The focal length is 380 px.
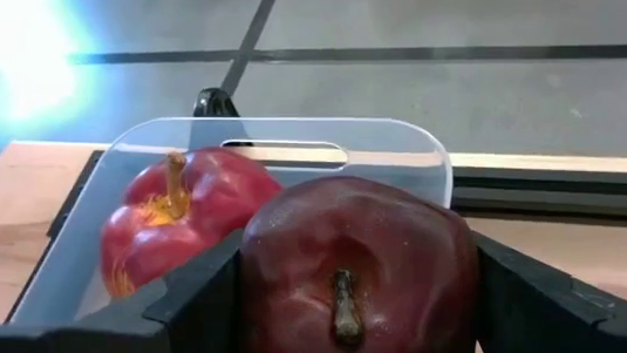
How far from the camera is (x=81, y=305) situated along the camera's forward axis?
208 mm

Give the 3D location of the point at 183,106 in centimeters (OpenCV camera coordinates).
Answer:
(-59.1, -32.0, 173.4)

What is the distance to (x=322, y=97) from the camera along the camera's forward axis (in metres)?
1.530

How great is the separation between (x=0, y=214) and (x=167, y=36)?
2063 millimetres

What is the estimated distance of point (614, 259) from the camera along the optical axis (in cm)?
17.5

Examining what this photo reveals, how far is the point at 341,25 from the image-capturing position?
178.1 cm

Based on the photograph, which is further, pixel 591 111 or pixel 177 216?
pixel 591 111

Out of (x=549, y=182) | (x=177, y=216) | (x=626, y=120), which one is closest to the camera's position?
(x=177, y=216)

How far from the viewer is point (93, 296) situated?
209 mm

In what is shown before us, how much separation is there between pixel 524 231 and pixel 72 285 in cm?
24.4

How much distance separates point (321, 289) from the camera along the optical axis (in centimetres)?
7.7

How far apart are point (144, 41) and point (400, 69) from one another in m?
1.450

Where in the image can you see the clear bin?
[281,151]

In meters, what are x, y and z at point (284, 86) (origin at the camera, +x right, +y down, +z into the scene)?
(-0.125, -0.384, 1.624)

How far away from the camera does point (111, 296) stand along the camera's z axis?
14.1cm

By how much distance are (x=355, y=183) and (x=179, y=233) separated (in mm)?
71

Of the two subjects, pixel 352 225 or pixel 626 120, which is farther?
pixel 626 120

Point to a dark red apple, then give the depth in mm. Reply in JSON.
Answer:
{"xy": [351, 282], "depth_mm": 77}

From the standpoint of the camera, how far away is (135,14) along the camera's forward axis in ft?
7.560
